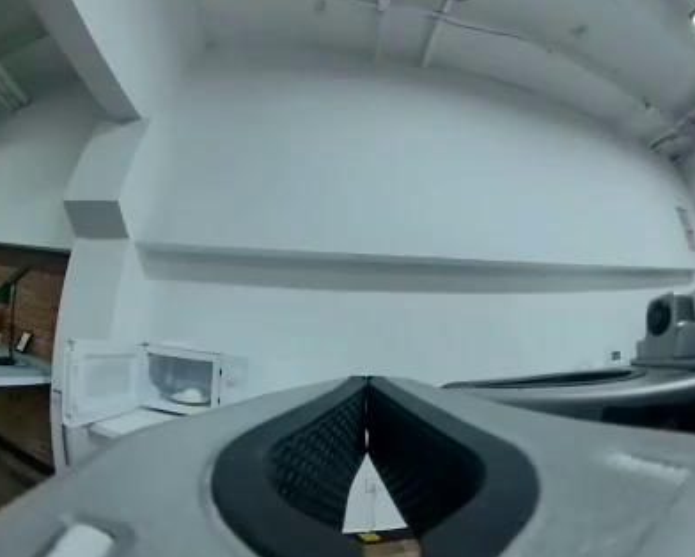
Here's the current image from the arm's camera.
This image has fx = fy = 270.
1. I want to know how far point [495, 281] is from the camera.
144cm
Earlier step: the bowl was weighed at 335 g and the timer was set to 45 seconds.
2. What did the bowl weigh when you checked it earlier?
The bowl weighed 335 g.
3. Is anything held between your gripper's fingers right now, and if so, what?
Nothing, the gripper is empty
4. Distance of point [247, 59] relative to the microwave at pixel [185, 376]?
204cm
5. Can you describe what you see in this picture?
A grey gripper with dark textured fingers is in the foreground of a white-walled room, with an open white microwave on the left and another grey device on the right.
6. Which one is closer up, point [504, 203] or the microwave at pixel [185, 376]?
the microwave at pixel [185, 376]
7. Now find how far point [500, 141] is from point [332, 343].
169cm
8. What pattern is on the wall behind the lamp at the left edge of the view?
Reddish-brown brickwork
